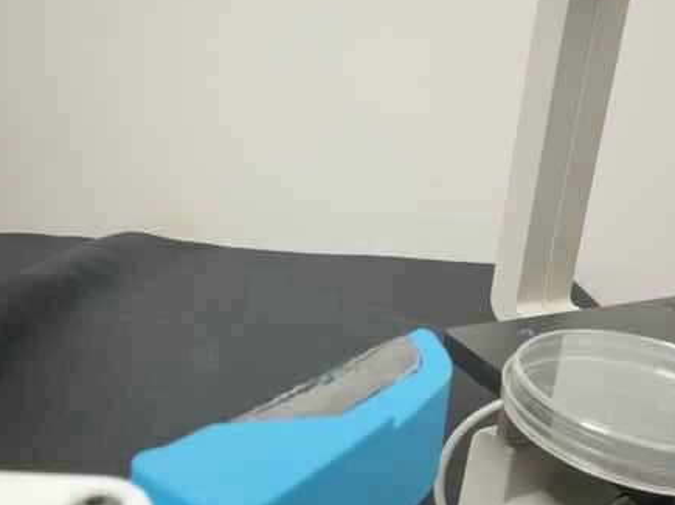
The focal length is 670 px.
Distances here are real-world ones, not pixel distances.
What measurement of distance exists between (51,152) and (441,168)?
0.567 meters

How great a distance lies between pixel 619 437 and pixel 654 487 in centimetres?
1.8

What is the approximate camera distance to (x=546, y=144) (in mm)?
310

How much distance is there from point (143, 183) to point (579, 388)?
2.840 ft

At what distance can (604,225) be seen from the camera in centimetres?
94.6

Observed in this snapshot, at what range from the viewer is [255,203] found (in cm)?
99.5

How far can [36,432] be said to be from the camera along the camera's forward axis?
1.744ft

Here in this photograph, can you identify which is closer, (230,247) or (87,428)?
(87,428)

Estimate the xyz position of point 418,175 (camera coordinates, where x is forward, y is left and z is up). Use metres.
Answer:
(0.968, -0.116, 0.110)

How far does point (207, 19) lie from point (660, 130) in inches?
24.31

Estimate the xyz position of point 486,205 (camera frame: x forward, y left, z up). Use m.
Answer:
(0.982, -0.216, 0.069)

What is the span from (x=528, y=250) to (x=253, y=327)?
0.447m

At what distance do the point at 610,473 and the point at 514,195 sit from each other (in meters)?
0.155

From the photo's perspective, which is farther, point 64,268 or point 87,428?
point 64,268

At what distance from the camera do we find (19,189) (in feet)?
3.347

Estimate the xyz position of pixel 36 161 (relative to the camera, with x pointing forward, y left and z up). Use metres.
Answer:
(1.004, 0.443, 0.134)

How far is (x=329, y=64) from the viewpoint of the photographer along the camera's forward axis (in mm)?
922

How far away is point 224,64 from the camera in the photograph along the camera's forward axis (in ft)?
3.062

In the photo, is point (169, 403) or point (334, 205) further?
point (334, 205)

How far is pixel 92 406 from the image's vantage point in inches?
22.48

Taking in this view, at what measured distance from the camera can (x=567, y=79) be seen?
302mm
